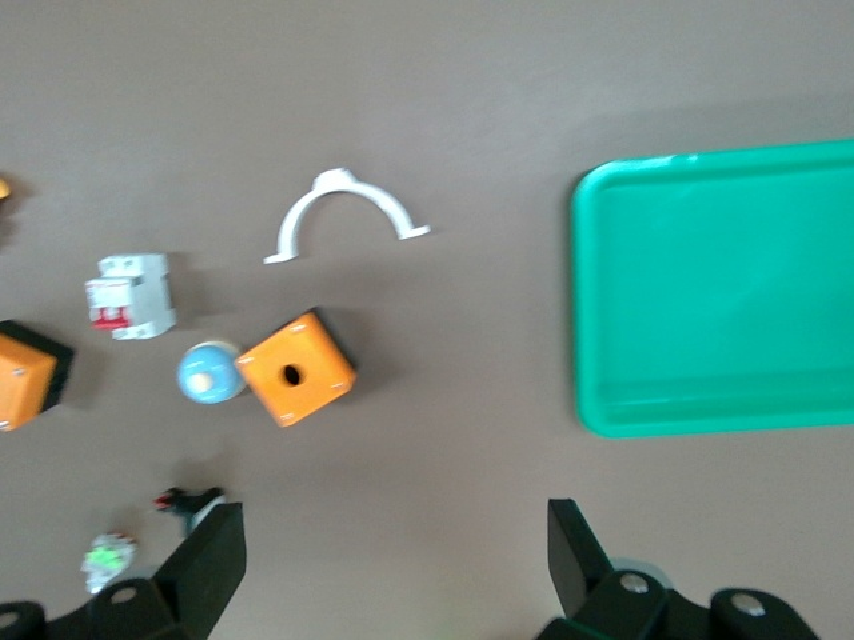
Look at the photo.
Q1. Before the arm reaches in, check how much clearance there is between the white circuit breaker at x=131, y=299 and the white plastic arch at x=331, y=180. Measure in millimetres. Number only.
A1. 102

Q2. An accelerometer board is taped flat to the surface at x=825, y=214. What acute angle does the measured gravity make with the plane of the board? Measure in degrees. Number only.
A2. 90

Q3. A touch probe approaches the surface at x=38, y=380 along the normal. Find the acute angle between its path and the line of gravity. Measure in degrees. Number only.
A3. 85

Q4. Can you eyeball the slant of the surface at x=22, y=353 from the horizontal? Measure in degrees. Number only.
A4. 90

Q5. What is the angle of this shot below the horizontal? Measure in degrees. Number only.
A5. 75

